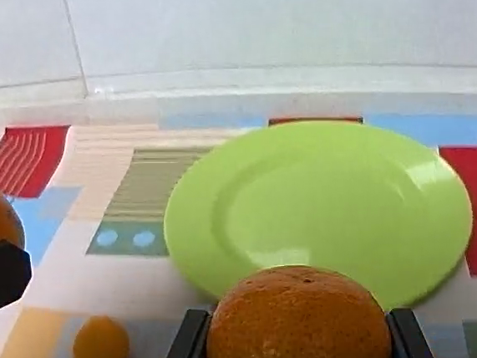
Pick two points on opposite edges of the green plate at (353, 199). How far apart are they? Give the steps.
Real span ≈ 21.9 cm
Edge pixels: (169, 202), (471, 222)
Span in the image = √((471 − 169)² + (222 − 202)²) = 303 px
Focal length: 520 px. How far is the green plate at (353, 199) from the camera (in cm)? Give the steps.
Depth = focal length × real span ÷ span in the image = 520 × 21.9 ÷ 303 = 37.6 cm
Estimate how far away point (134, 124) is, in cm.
48.0
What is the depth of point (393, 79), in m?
0.457
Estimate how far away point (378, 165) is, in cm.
41.3
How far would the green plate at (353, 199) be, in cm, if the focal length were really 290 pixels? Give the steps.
Depth = focal length × real span ÷ span in the image = 290 × 21.9 ÷ 303 = 21.0 cm
